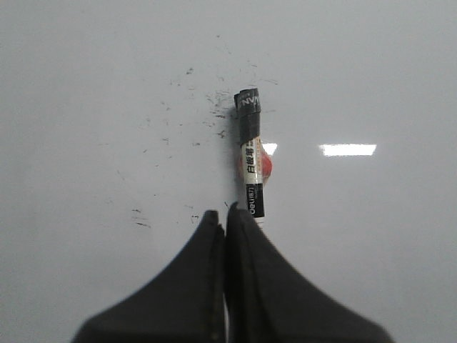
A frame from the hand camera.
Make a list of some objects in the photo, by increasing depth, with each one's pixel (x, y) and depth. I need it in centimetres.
black whiteboard marker: [247, 102]; 29.1 cm
red round object: [266, 161]; 30.5 cm

